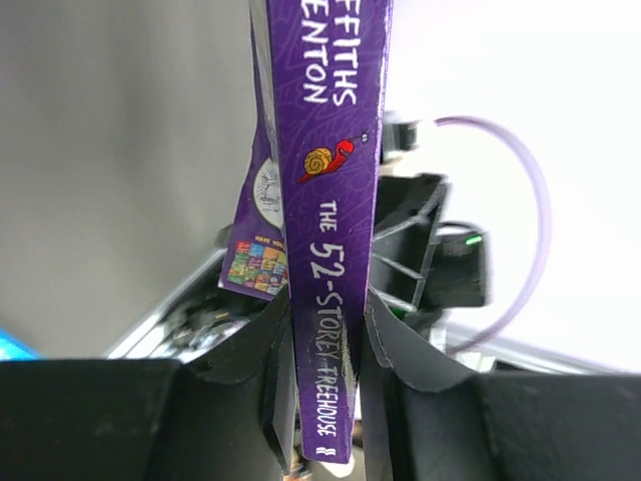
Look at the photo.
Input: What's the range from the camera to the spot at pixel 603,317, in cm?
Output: From where the picture was taken, the spot at pixel 603,317 is about 70.4 cm away.
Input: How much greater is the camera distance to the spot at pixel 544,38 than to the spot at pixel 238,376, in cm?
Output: In this image, the spot at pixel 544,38 is behind the spot at pixel 238,376 by roughly 45.6 cm.
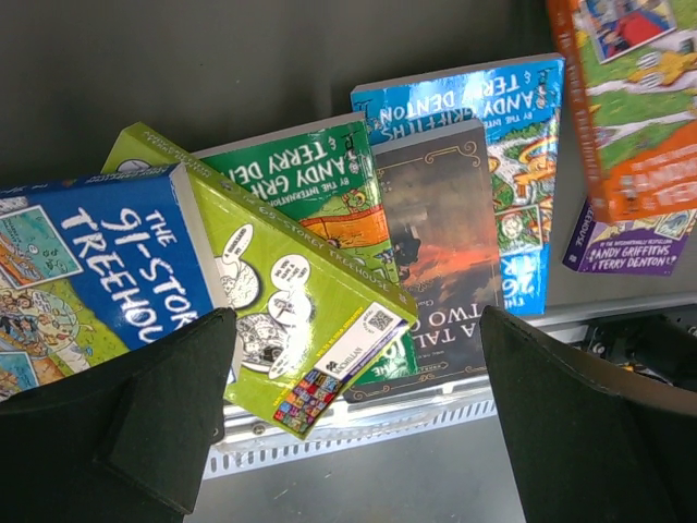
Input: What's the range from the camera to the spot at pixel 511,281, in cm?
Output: From where the picture was taken, the spot at pixel 511,281 is about 33.4 cm away.
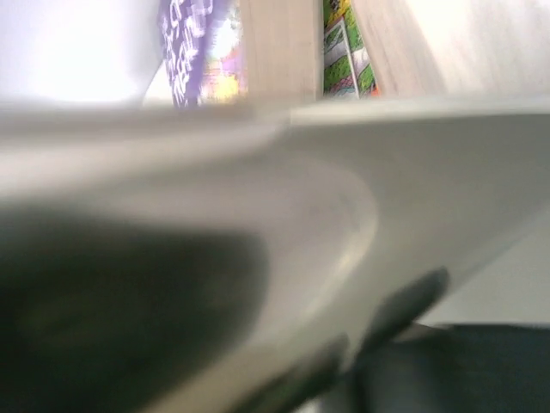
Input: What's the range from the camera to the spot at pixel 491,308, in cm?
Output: From where the picture was taken, the spot at pixel 491,308 is about 19.3 cm away.
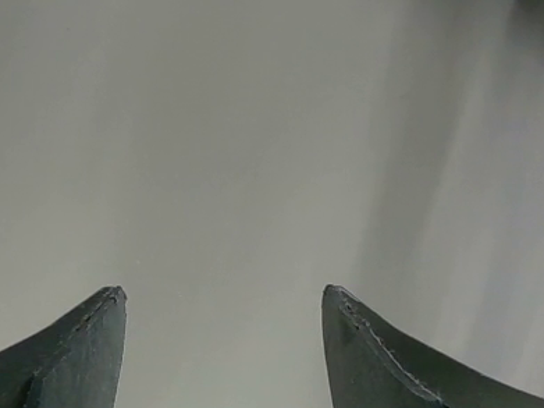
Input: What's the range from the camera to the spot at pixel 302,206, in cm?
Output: From where the picture was taken, the spot at pixel 302,206 is about 42.8 cm away.
